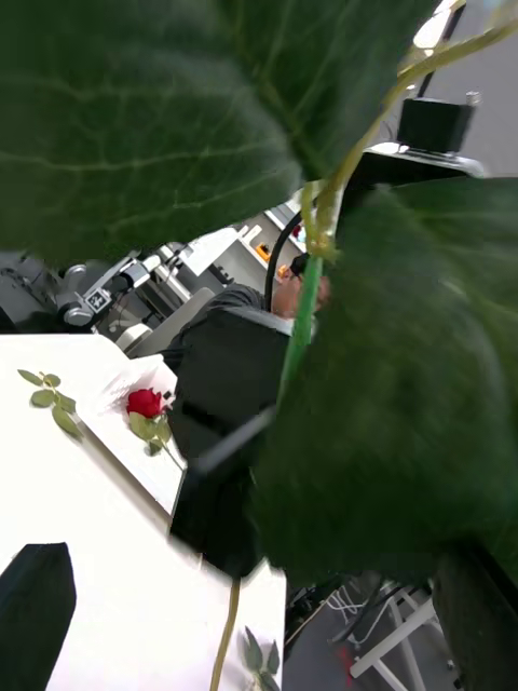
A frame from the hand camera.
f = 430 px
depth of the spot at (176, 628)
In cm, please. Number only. 54.9
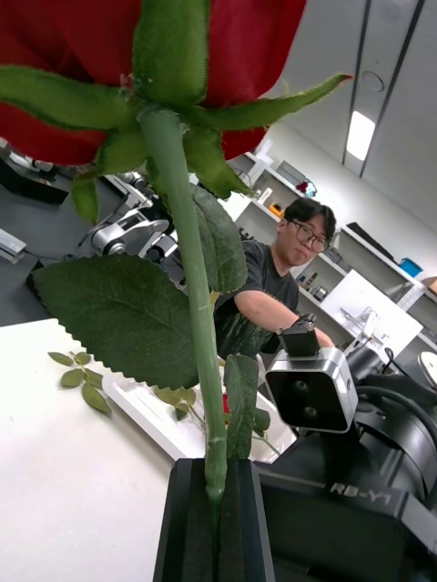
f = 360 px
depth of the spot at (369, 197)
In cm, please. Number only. 542.9
